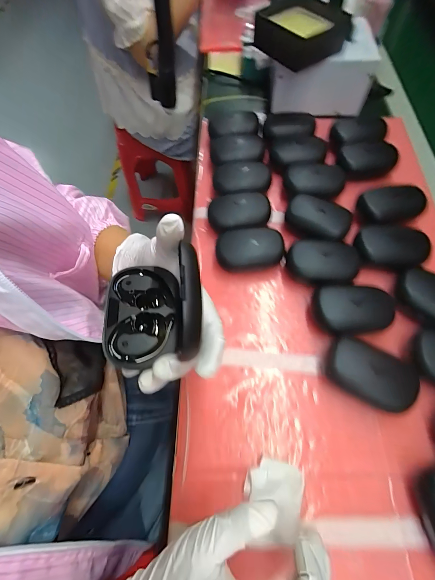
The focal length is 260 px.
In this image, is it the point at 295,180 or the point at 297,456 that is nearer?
the point at 297,456

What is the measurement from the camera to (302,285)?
329 mm

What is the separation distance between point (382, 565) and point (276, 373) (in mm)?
170

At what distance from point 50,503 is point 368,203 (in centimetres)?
44.1

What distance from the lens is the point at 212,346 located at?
0.625ft

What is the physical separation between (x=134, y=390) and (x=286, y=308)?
0.214 m

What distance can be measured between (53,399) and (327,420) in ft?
0.806

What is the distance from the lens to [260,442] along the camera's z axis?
257 mm

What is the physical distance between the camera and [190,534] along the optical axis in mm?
175

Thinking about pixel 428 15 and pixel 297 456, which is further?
pixel 428 15

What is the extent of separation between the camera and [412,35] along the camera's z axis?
3.379 feet

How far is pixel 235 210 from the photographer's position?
0.350 meters

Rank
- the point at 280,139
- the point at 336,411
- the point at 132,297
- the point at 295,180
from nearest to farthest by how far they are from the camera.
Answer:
1. the point at 132,297
2. the point at 336,411
3. the point at 295,180
4. the point at 280,139

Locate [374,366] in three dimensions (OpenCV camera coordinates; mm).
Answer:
(153, 75, 253)

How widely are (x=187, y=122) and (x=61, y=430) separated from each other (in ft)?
3.016

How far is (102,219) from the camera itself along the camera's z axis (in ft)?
0.996

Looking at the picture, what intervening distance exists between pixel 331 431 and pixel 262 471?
79 millimetres

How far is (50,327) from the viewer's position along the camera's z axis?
165 millimetres

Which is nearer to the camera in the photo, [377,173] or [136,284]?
[136,284]

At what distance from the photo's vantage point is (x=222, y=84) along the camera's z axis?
0.556 meters

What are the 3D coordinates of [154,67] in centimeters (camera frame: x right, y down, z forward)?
(-11.3, -39.6, 46.2)

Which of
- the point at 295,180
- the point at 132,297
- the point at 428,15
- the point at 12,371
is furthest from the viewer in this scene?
the point at 428,15

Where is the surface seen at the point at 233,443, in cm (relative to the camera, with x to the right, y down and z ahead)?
(1.6, 15.3, 26.0)
